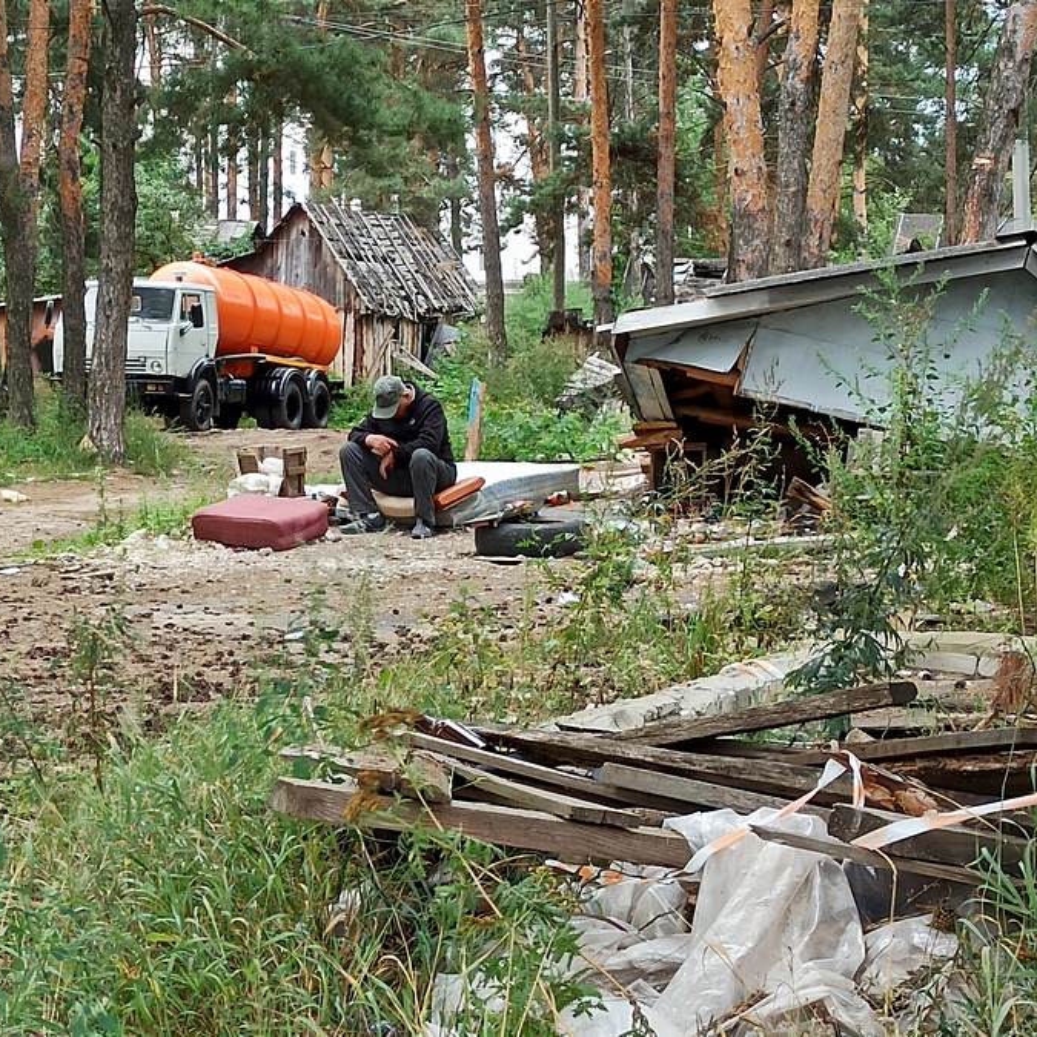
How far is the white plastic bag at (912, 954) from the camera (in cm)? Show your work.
Endpoints: (860, 987), (953, 933)
Actual size: about 22.2 cm
Size in the image = sqrt((953 - 860)^2 + (987 - 933)^2) = 108 px
Focal length: about 1720 px
Distance from the camera = focal length * actual size / size in the image = 1720 * 22.2 / 108 = 353.6 cm
